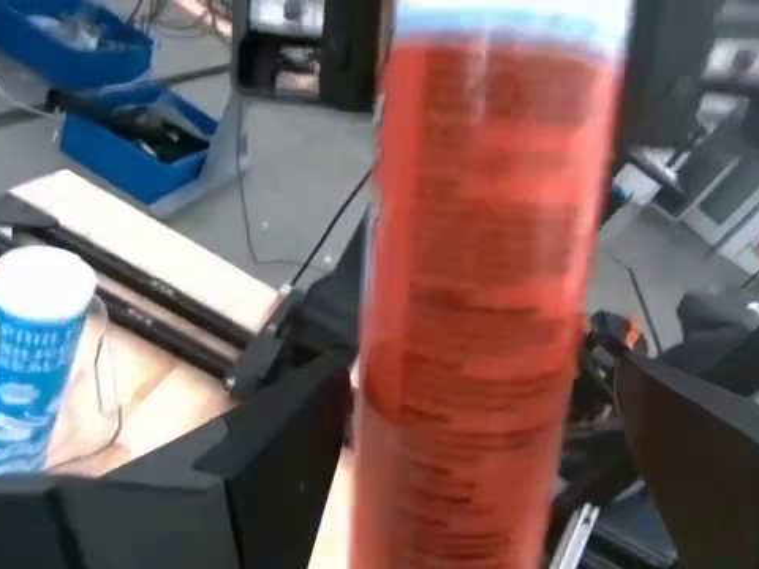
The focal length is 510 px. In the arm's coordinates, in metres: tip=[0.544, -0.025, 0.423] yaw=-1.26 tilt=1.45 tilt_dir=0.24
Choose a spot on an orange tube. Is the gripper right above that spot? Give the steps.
Orange tube: pixel (492, 285)
Spot straight below the gripper: (486, 378)
Gap right in the picture: about -0.015 m
Gap up in the picture: about -0.008 m (as if seen from straight overhead; perspective puts the point's pixel above the landing spot)
Picture right, in the arm's axes = (cos(yaw), sin(yaw)) = (cos(-1.26), sin(-1.26)) = (0.306, -0.952)
Picture up, in the arm's axes = (-sin(yaw), cos(yaw)) = (0.952, 0.306)
Move = gap right * picture right + gap up * picture up = -0.015 * (0.306, -0.952) + (-0.008) * (0.952, 0.306) = (-0.012, 0.012) m
Goal = tip + move = (0.544, -0.025) + (-0.012, 0.012) = (0.532, -0.013) m
Distance to move = sqrt((-0.012)^2 + 0.012^2) = 0.017 m
Lined up (within 0.02 m)? 0.017 < 0.02, so yes
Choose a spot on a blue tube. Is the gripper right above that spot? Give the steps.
Blue tube: pixel (26, 372)
Spot straight below the gripper: (486, 378)
Gap right in the picture: about -0.157 m
Gap up in the picture: about 0.162 m
Picture right, in the arm's axes = (cos(yaw), sin(yaw)) = (cos(-1.26), sin(-1.26)) = (0.306, -0.952)
Picture up, in the arm's axes = (-sin(yaw), cos(yaw)) = (0.952, 0.306)
Move = gap right * picture right + gap up * picture up = -0.157 * (0.306, -0.952) + 0.162 * (0.952, 0.306) = (0.106, 0.199) m
Goal = tip + move = (0.544, -0.025) + (0.106, 0.199) = (0.650, 0.174) m
Distance to move = sqrt(0.106^2 + 0.199^2) = 0.225 m
Lined up (within 0.02 m)? 0.225 >= 0.02, so no
